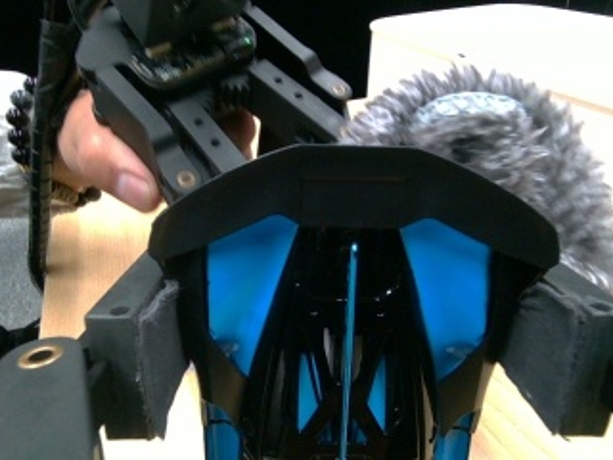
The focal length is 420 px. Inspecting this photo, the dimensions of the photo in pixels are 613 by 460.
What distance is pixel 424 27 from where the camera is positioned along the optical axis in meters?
0.33

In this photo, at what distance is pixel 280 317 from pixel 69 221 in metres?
0.34

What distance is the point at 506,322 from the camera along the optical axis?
81 mm

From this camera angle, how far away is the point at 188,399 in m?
0.23

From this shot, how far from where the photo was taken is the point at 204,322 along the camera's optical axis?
0.08 m

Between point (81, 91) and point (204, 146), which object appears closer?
point (204, 146)

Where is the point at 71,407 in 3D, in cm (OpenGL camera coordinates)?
(-3.0, -2.2, -5.2)

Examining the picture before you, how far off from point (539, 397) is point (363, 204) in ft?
0.16

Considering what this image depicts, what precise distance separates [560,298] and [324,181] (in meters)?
0.04

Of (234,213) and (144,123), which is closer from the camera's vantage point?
(234,213)

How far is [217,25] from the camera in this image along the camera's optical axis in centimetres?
15.1

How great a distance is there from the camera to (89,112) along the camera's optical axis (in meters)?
0.16

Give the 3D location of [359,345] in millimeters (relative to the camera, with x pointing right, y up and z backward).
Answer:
(10, -23, -81)

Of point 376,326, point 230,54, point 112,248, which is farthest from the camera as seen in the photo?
point 112,248

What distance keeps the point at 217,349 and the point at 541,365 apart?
0.06 metres

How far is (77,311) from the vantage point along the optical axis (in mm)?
272

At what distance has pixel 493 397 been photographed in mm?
229

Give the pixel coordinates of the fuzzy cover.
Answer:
(495, 152)
